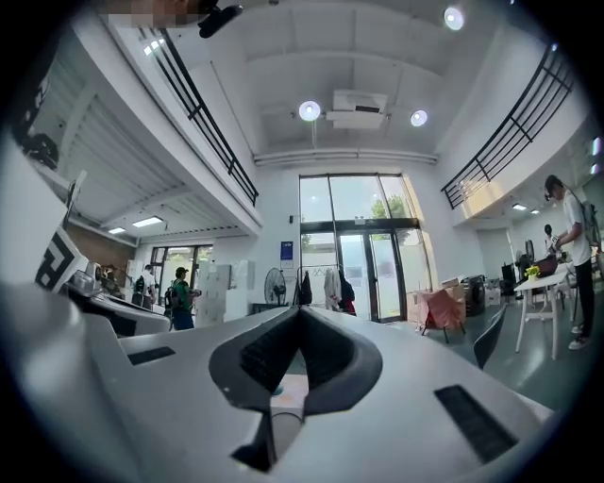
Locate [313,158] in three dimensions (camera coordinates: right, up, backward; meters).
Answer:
(0.388, 2.563, -4.226)

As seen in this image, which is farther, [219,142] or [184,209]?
[184,209]

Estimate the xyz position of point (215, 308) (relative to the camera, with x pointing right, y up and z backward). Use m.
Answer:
(-1.957, -1.600, -2.776)

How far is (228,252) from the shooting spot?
3.707m

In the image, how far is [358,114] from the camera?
3085 mm

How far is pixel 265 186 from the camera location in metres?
4.364

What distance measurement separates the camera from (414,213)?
3.918 meters

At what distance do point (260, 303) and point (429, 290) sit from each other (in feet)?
15.360

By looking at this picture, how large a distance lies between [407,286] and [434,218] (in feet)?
7.551

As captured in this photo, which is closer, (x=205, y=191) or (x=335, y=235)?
(x=205, y=191)

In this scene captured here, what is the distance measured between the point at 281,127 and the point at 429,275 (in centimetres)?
668.3

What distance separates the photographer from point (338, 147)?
429.2 centimetres

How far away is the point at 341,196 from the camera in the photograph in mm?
4324

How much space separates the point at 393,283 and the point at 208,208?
4984 millimetres

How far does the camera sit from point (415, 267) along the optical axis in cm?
346.2

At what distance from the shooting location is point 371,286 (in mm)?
3467

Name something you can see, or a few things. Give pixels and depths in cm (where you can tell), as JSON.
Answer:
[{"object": "tall glass doors", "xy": [364, 274]}, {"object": "small blue rectangular sign", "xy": [287, 250], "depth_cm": 363.9}, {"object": "white wall", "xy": [273, 203], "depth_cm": 414.0}]
